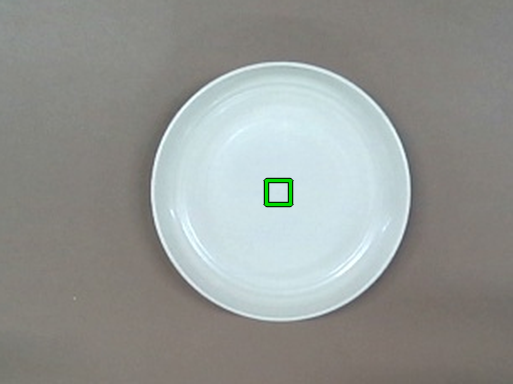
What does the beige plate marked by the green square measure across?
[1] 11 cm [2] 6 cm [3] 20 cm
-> 3
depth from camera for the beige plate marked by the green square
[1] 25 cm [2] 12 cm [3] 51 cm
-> 3
